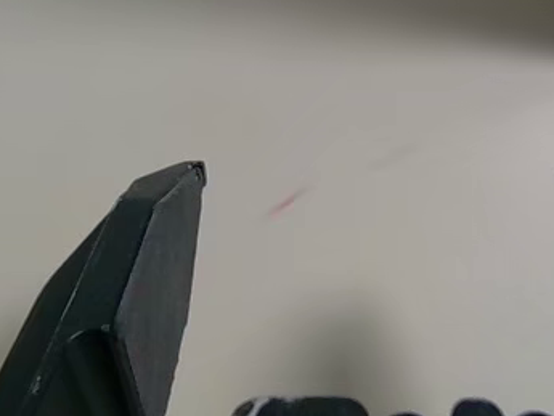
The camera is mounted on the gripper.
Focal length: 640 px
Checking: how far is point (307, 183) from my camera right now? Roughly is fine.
169mm
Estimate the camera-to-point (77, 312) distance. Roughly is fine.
72mm
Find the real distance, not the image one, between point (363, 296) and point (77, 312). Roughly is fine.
83mm
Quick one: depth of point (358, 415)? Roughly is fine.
64mm
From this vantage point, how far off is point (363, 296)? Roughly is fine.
144mm
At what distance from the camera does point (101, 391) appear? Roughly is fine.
75mm
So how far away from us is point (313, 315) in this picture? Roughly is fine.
142mm
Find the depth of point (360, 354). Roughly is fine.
136mm
